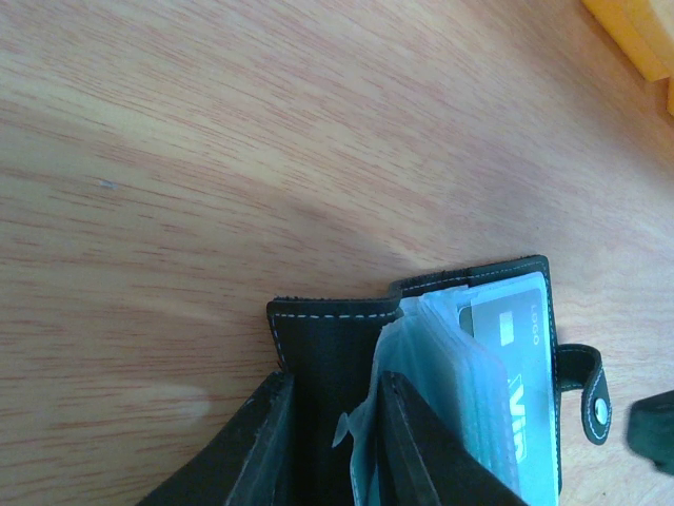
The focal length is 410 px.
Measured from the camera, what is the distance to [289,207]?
0.10 metres

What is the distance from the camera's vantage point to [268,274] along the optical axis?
99 mm

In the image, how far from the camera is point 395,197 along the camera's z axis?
0.412 feet

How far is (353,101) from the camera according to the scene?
117 mm

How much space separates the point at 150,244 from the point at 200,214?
0.01 meters

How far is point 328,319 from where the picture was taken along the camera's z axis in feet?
0.28

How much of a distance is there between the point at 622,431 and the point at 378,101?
0.23 m

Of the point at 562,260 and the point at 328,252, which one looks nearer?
the point at 328,252

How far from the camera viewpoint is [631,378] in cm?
23.7

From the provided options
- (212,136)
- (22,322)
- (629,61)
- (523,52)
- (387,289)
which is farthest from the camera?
(629,61)

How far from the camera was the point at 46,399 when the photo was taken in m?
0.07

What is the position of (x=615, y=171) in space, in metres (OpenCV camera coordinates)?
(0.159, -0.044, 0.230)

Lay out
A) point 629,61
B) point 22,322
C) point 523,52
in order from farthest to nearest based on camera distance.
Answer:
1. point 629,61
2. point 523,52
3. point 22,322

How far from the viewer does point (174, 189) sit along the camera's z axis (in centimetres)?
8.7

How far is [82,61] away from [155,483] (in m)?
0.08

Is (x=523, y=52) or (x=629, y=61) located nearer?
(x=523, y=52)

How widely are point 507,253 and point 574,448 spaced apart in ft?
0.35

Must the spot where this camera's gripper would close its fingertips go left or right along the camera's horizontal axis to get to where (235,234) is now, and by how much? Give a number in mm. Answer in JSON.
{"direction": "left", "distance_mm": 23}

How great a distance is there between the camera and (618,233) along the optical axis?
23.0 centimetres

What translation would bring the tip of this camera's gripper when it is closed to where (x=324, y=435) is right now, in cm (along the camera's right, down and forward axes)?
(-0.2, 0.5, -0.9)

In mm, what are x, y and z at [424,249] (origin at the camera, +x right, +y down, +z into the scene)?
(29, 0, 133)

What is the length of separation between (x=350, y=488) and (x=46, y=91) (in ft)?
0.32

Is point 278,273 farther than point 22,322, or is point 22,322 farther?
point 278,273

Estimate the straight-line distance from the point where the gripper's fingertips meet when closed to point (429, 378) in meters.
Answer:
0.02

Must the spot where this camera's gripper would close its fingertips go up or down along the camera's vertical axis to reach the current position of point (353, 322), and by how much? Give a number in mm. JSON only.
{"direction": "up", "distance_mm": 19}

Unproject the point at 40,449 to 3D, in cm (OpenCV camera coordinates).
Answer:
(-5.2, 3.5, 7.2)

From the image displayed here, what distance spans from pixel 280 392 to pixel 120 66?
0.07m
